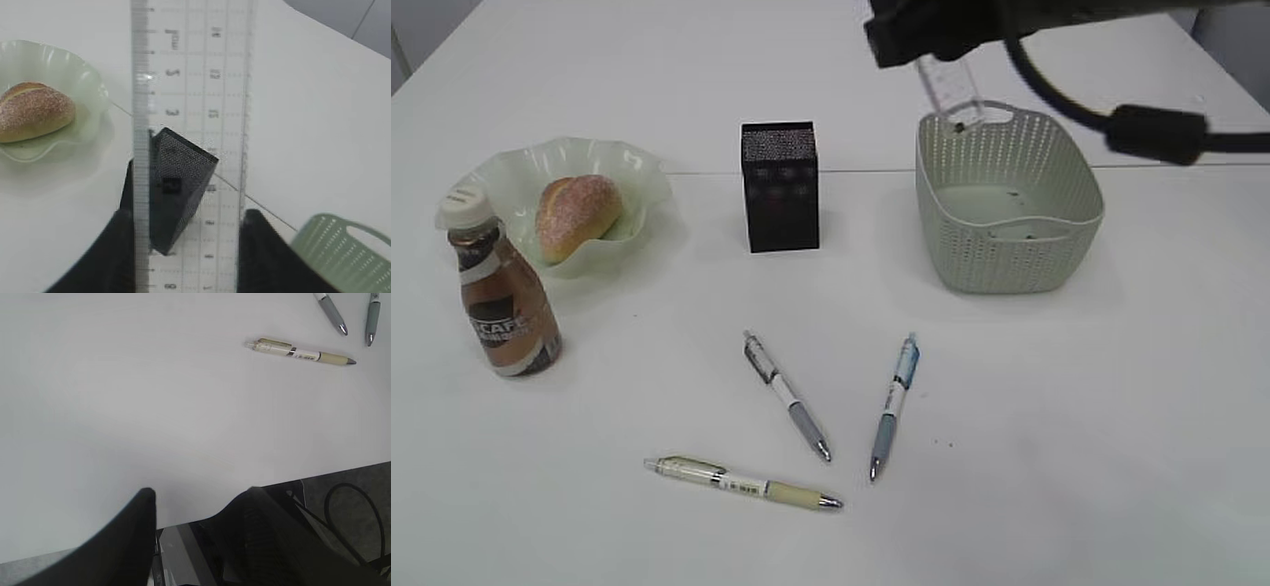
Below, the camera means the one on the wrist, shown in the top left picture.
Estimate, in the real 3D scene, the distance from the surface at 207,127 to the surface at 166,273. 4.3 centimetres
Estimate, in the real 3D scene, the distance from the surface at 354,117 to the surface at 187,126. 69.5 centimetres
Estimate, in the real 3D scene, the distance from the surface at 82,68 to the surface at 347,165. 43.1 centimetres
In this picture, how far from the camera is the surface at 187,126? 10.7 centimetres
